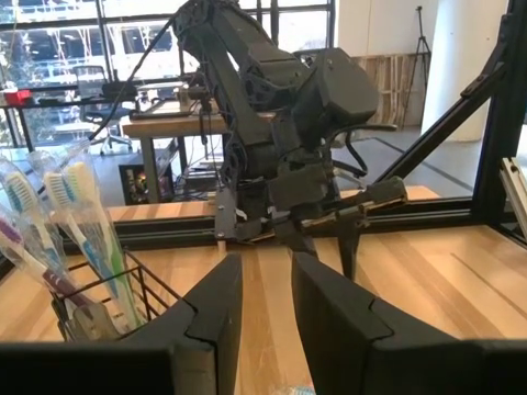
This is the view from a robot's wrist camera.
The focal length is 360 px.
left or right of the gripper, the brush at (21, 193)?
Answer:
left
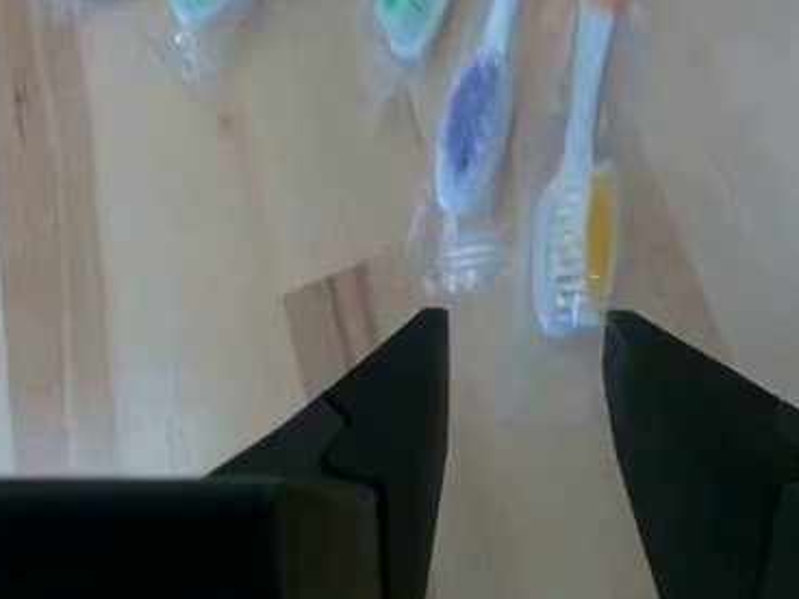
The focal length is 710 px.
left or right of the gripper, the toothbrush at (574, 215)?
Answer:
right
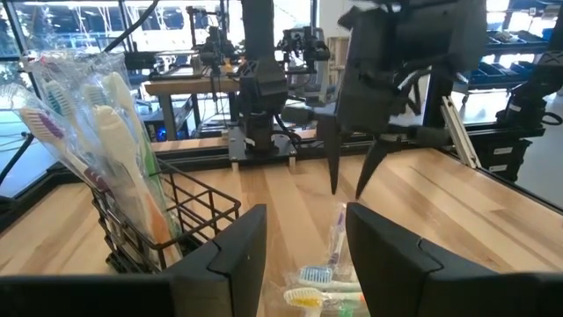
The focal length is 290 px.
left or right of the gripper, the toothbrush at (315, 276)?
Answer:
right
